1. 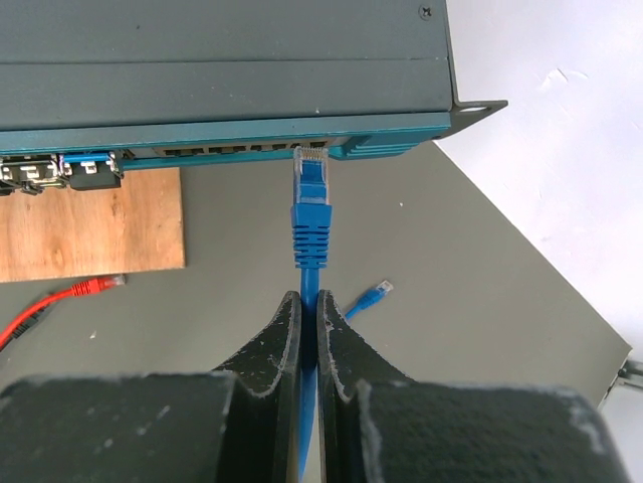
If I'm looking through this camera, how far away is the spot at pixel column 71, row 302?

36.2cm

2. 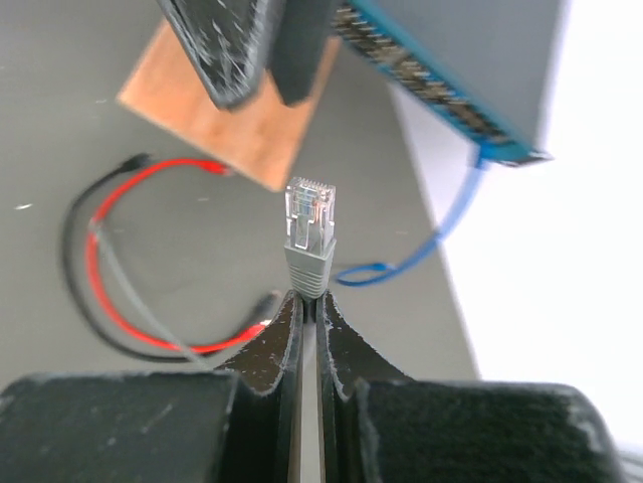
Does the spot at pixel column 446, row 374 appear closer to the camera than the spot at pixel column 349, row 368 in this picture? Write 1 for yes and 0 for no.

0

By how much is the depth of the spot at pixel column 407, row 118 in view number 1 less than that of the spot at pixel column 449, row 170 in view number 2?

56.0cm

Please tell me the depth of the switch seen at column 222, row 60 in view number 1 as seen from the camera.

10.5cm

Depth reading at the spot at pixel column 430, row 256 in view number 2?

71.9cm

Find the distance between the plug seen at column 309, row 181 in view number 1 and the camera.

13.5cm

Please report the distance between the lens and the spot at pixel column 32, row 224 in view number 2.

39.8cm

